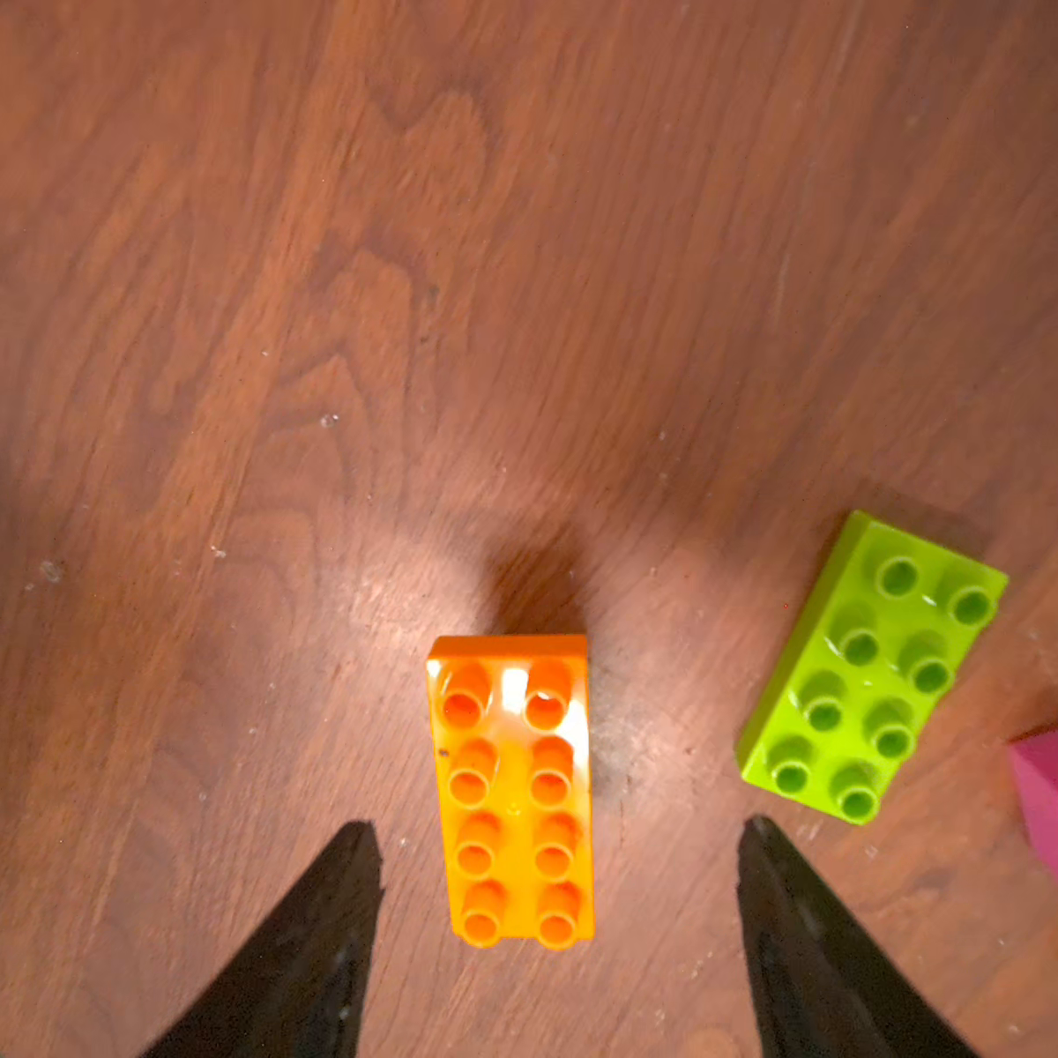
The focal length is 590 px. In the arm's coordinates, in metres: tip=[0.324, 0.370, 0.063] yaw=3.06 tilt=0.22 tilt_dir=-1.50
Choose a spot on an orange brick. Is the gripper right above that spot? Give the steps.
Orange brick: pixel (513, 788)
Going straight down, the gripper lands at: (575, 772)
Error right in the image ≈ -0.013 m
Error up in the image ≈ -0.005 m
Image right, in the arm's axes = (cos(yaw), sin(yaw)) = (cos(3.06), sin(3.06)) = (-0.997, 0.082)
Image up, in the arm's axes = (-sin(yaw), cos(yaw)) = (-0.082, -0.997)
Move = error right × image right + error up × image up = -0.013 × (-0.997, 0.082) + (-0.005) × (-0.082, -0.997) = (0.013, 0.004) m
Target = tip + move = (0.324, 0.370) + (0.013, 0.004) = (0.337, 0.374) m
Length of the move = √(0.013² + 0.004²) = 0.014 m
Lined up (within 0.02 m)? 0.014 < 0.02, so yes
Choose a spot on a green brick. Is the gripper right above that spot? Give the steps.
Green brick: pixel (872, 669)
Going straight down, the gripper lands at: (575, 772)
Error right in the image ≈ 0.064 m
Error up in the image ≈ 0.011 m
Image right, in the arm's axes = (cos(yaw), sin(yaw)) = (cos(3.06), sin(3.06)) = (-0.997, 0.082)
Image up, in the arm's axes = (-sin(yaw), cos(yaw)) = (-0.082, -0.997)
Move = error right × image right + error up × image up = 0.064 × (-0.997, 0.082) + 0.011 × (-0.082, -0.997) = (-0.065, -0.006) m
Target = tip + move = (0.324, 0.370) + (-0.065, -0.006) = (0.259, 0.364) m
Length of the move = √((-0.065)² + (-0.006)²) = 0.065 m
Lined up (within 0.02 m)? 0.065 ≥ 0.02, so no
